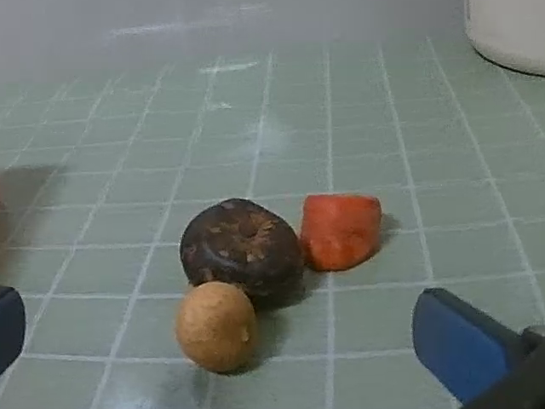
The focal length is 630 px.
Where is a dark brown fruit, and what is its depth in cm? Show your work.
Pixel: (239, 243)
Opposite edges: (184, 231), (302, 267)
Size in pixels = sqrt((302 - 184)^2 + (267 - 231)^2) = 123 px
Real size ≈ 4.3 cm
Depth = focal length * real size / size in pixels = 630 * 4.3 / 123 = 22.0 cm
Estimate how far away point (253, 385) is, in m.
0.186
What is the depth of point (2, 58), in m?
0.545
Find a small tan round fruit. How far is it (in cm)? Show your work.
Pixel: (216, 319)
Opposite edges: (174, 327), (256, 327)
Size in pixels = 256 - 174 = 82 px
Real size ≈ 2.5 cm
Depth = focal length * real size / size in pixels = 630 * 2.5 / 82 = 19.2 cm
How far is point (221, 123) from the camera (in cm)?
36.2
